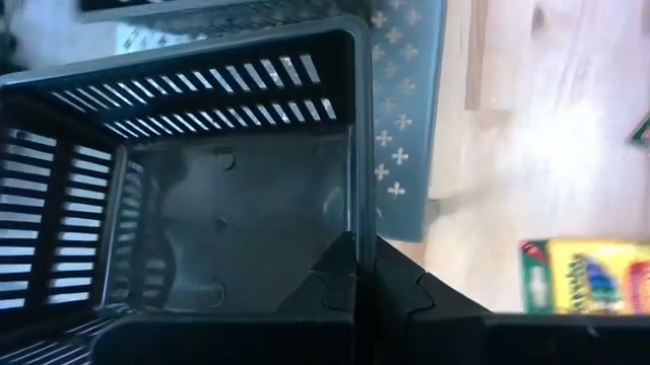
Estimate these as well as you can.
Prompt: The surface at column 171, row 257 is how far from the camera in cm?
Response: Around 18.0 cm

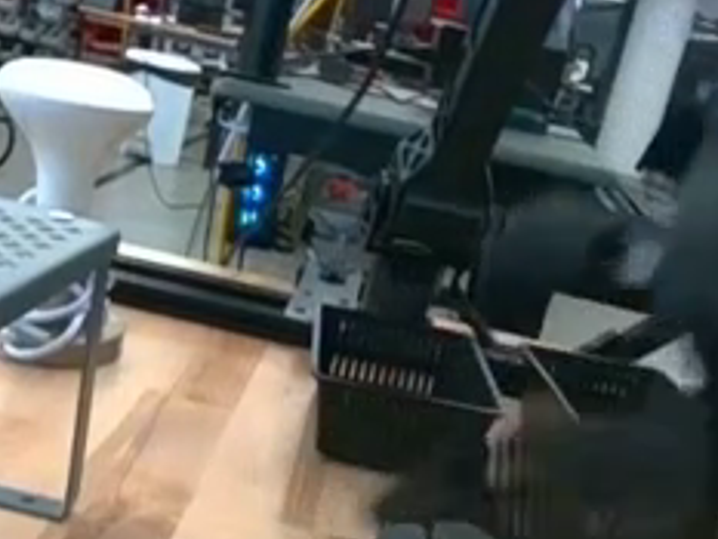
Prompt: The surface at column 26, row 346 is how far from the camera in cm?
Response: Around 61.8 cm

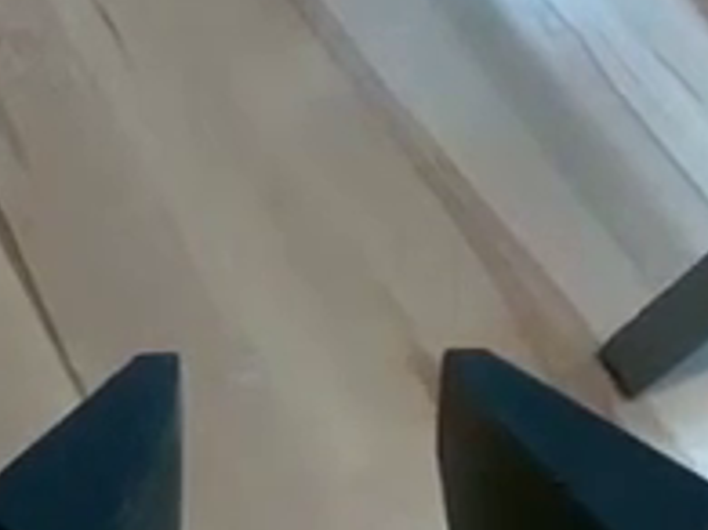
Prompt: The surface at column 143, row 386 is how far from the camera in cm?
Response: Around 9.6 cm

